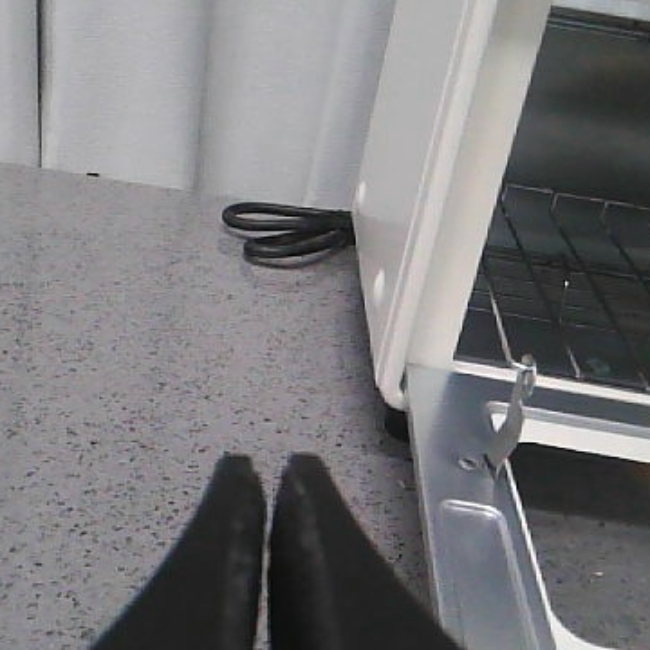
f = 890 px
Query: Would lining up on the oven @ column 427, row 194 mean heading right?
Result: yes
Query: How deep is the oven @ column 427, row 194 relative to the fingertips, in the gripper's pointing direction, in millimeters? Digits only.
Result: 206
